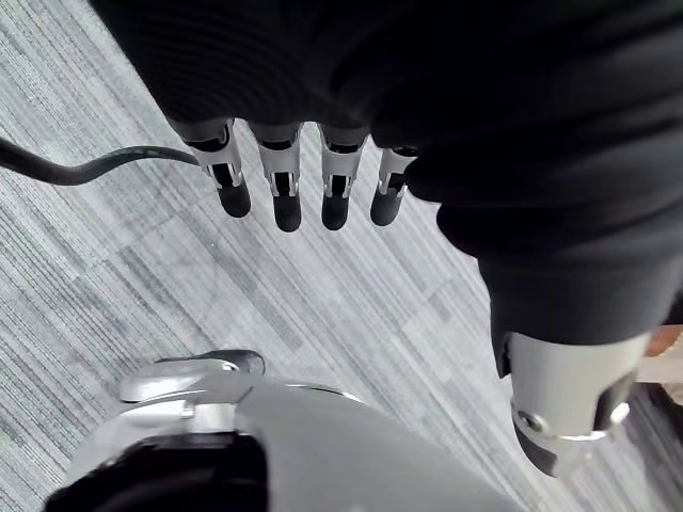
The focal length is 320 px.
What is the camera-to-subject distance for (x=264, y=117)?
0.090 m

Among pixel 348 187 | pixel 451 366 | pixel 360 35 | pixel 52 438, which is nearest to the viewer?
pixel 360 35

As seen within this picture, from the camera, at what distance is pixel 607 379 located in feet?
0.234

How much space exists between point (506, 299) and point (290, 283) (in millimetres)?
555

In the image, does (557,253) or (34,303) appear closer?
(557,253)

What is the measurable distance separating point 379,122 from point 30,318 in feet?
2.100

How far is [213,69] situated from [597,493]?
1226 millimetres

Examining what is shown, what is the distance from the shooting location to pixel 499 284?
0.071m

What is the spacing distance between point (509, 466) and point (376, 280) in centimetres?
54.6

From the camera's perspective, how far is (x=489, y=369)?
755 mm

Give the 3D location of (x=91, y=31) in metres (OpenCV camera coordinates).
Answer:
(-0.419, -0.381, 0.518)

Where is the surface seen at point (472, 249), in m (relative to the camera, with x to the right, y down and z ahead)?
(0.027, -0.004, 0.071)

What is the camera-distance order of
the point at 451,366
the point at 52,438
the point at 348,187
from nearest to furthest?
1. the point at 348,187
2. the point at 52,438
3. the point at 451,366

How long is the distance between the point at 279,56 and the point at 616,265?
7.3 centimetres

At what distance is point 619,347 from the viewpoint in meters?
0.065

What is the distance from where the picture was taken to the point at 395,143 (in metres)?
0.070

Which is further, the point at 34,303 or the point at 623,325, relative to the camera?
the point at 34,303

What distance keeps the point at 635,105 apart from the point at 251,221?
23.31 inches

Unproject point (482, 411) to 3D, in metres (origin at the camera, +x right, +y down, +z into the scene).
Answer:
(0.305, 0.332, 0.738)

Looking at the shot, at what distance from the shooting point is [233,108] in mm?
86

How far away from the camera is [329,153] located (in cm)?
14.9

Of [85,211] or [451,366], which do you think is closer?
[85,211]

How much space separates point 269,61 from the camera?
0.215 ft
